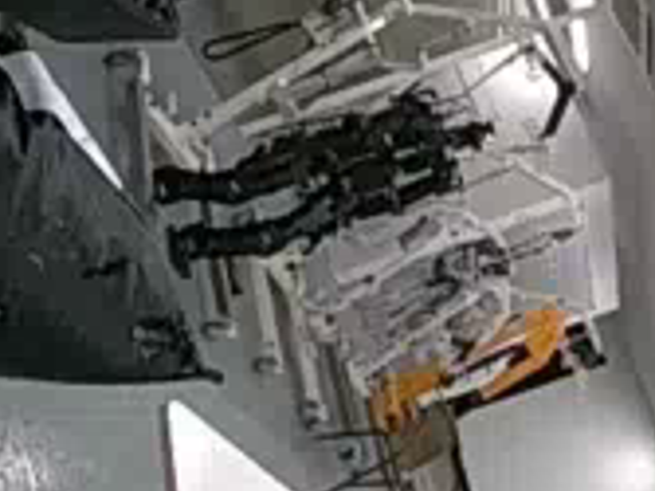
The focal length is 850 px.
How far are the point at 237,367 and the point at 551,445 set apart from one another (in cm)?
502.4

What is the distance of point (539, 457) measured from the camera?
797.9 centimetres

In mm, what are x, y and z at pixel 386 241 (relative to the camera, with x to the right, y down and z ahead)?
(386, -23, 5382)

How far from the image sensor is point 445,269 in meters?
4.54

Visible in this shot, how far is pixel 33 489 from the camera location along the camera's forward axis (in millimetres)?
2200

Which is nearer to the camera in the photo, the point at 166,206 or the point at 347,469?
the point at 166,206

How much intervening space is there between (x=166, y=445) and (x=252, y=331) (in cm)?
305.2

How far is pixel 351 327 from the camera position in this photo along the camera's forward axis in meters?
5.70

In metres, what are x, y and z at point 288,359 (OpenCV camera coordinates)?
(-0.188, 0.609, 4.645)

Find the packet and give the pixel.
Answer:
(17, 249)

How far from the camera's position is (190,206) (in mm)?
3771

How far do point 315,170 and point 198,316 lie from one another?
0.79m

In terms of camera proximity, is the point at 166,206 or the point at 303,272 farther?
the point at 303,272

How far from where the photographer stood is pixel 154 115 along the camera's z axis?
3579 millimetres

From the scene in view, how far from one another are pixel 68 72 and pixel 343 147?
39.19 inches

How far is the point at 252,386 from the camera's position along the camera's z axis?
3.96 meters

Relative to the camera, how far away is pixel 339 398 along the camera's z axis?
210.84 inches
